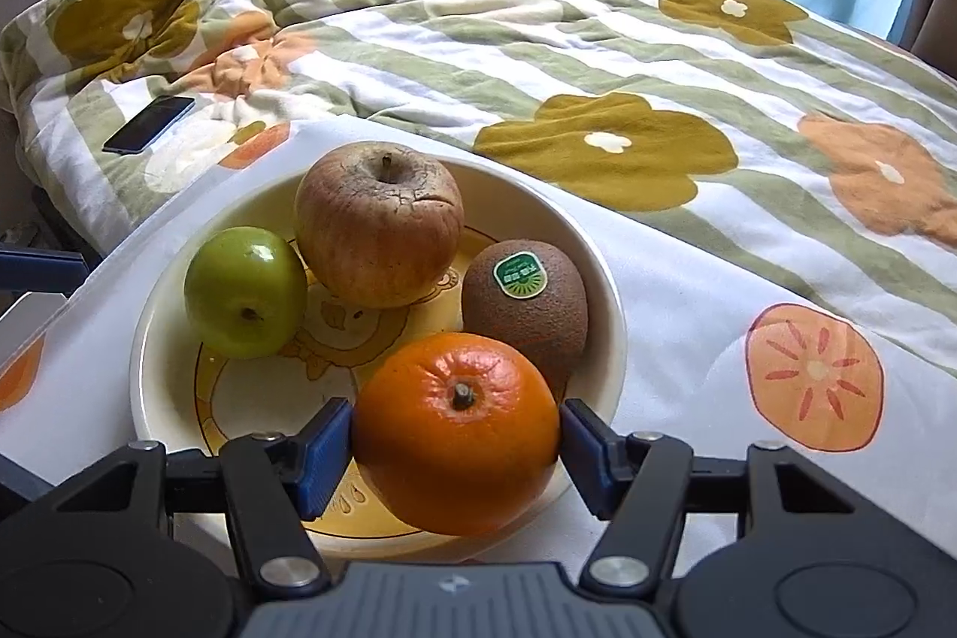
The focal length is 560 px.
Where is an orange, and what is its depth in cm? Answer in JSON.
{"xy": [456, 430], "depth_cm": 12.0}
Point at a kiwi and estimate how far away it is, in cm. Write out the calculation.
Position in the image: (525, 303)
Opposite edges: (472, 260), (586, 345)
Size in the image = sqrt((586 - 472)^2 + (345 - 260)^2) = 142 px
Actual size ≈ 5.6 cm
Distance = focal length * actual size / size in the image = 560 * 5.6 / 142 = 22.1 cm
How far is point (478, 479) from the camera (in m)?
0.118
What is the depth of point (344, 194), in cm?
21.2
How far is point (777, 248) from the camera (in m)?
0.498
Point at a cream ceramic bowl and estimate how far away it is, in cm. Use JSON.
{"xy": [603, 295], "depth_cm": 21.4}
